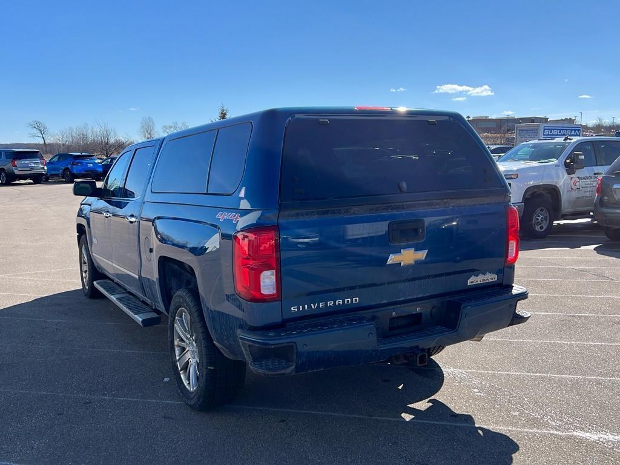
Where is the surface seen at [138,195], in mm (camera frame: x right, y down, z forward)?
(-1556, -333, 4914)

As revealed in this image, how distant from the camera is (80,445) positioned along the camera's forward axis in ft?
11.0

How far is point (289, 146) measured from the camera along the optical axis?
3.23 m

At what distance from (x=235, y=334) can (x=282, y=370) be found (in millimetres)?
358

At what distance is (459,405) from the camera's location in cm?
379

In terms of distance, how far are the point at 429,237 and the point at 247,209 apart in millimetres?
1203

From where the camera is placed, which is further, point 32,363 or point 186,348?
point 32,363

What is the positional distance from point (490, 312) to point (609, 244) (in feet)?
25.8

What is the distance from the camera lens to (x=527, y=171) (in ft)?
34.3

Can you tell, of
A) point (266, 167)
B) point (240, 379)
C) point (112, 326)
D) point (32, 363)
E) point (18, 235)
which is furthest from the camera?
point (18, 235)

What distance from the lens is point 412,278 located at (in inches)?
136

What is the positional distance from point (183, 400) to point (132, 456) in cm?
69

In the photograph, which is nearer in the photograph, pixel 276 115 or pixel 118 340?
pixel 276 115

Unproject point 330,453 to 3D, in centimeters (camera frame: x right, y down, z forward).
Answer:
(12, 131, 321)

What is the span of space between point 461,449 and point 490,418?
498 millimetres

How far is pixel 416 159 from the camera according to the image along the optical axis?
12.1ft

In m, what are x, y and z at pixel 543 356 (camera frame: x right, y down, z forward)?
(2.01, 1.07, 4.66)

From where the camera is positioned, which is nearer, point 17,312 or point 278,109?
point 278,109

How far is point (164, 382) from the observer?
14.0 feet

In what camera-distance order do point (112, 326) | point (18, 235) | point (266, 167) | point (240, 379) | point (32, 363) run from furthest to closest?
1. point (18, 235)
2. point (112, 326)
3. point (32, 363)
4. point (240, 379)
5. point (266, 167)

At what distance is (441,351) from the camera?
448 centimetres

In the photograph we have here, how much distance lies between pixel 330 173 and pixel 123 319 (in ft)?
12.1

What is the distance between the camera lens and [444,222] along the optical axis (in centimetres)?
354
